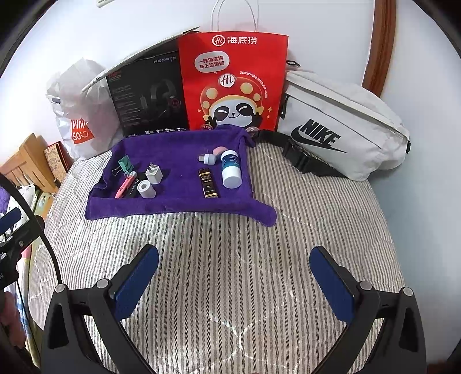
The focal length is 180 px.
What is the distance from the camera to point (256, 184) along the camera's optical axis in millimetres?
354

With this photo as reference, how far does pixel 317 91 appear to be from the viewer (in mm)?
300

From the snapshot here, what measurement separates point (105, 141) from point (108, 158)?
5.6cm

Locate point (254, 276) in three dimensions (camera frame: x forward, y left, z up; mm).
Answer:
(247, -30, -122)

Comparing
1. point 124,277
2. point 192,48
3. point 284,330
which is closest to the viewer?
point 124,277

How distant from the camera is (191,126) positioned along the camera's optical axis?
0.428 meters

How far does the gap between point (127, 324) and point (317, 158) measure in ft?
1.674

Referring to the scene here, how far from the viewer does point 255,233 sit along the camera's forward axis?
289mm

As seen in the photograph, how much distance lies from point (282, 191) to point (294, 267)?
15.2 centimetres

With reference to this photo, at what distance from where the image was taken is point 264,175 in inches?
14.55

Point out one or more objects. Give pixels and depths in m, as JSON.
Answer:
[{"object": "striped bed", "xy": [231, 259], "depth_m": 0.263}, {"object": "purple towel", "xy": [178, 169], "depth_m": 0.370}]

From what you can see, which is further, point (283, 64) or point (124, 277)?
point (283, 64)

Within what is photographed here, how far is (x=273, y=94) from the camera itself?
0.356m

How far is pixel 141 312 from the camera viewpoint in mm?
200

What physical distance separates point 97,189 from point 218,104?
33.6cm

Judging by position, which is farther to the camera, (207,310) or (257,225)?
(257,225)

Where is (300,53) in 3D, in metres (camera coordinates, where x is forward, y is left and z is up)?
(0.337, -0.176, 0.383)

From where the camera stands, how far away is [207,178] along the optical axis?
0.344 metres
